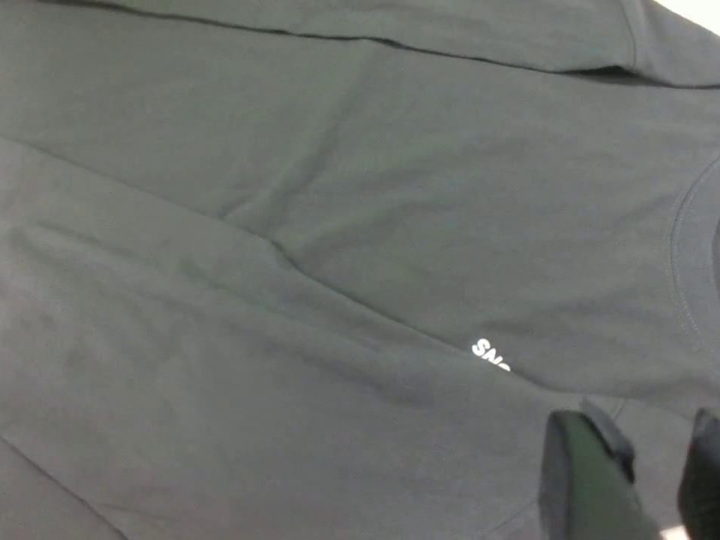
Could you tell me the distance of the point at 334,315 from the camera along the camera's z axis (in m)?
0.371

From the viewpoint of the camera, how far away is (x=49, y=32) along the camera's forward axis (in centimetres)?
46.5

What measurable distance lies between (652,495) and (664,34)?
0.286 meters

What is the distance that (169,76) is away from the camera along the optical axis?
1.457 feet

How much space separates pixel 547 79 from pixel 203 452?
11.80 inches

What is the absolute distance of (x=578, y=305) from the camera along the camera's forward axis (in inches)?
14.28

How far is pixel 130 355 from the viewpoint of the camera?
371 mm

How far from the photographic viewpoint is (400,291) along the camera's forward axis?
374 mm

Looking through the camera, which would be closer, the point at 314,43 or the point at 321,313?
the point at 321,313

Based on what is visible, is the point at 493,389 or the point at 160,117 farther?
the point at 160,117

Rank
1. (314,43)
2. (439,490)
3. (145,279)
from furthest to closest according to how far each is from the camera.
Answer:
(314,43) > (145,279) > (439,490)

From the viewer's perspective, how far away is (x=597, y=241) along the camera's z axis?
1.239 ft

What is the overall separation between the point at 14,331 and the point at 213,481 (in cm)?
14.2

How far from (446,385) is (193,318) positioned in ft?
0.468

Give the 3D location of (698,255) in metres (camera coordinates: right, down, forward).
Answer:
(0.186, -0.008, 0.369)

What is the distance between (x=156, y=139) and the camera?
42.5cm

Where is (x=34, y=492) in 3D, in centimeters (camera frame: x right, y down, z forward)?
(-16.2, 11.1, 34.7)

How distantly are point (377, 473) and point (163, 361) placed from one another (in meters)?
0.129

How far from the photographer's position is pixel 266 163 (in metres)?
0.413

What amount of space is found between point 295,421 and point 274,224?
0.377 ft

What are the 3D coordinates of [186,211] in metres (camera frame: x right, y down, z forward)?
(-0.101, -0.034, 0.403)

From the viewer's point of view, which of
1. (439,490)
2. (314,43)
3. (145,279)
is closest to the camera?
(439,490)
